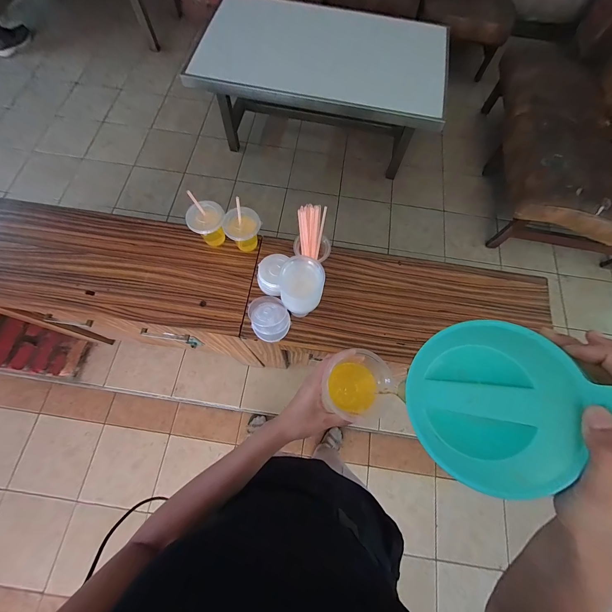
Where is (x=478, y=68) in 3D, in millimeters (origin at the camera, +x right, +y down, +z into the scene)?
(1102, -1517, 1775)

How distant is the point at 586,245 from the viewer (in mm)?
1280

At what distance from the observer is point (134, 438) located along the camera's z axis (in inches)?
46.28

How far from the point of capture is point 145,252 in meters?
0.756

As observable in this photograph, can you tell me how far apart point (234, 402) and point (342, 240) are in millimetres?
944

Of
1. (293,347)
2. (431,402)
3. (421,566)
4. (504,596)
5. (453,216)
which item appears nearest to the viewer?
(431,402)

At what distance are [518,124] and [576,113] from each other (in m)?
0.228

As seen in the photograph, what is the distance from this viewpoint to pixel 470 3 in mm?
1558

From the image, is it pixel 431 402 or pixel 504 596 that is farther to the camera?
pixel 504 596

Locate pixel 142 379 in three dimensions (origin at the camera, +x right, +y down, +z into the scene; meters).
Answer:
(-0.701, 0.316, 1.189)

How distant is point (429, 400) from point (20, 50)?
113.82 inches

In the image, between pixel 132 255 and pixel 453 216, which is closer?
pixel 132 255

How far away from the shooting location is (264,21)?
1363mm

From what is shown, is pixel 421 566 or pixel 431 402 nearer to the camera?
pixel 431 402

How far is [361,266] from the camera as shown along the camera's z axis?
75.5 centimetres

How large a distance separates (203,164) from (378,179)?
0.987 metres

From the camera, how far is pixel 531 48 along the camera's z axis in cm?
139.2

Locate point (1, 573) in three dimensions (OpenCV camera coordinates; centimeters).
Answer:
(-109.4, 95.9, 99.6)

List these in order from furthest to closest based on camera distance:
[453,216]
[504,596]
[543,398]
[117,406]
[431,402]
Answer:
1. [453,216]
2. [117,406]
3. [504,596]
4. [431,402]
5. [543,398]

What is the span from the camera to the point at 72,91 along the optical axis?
1.671m

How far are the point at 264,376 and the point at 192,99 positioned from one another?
1.767m

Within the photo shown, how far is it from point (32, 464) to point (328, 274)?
4.635ft

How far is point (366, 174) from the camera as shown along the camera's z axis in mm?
1597
